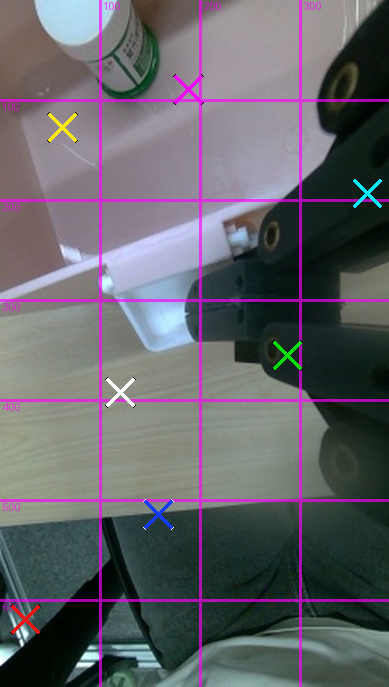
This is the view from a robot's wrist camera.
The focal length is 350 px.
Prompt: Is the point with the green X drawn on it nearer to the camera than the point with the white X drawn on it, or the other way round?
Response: the point with the green X drawn on it

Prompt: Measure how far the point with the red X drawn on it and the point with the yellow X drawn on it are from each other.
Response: 158.9 centimeters

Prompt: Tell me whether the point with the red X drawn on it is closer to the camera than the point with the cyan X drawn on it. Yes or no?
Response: no

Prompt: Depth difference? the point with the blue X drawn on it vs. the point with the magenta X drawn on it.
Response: 13.7 centimeters

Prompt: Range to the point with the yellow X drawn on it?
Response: 21.6 centimeters

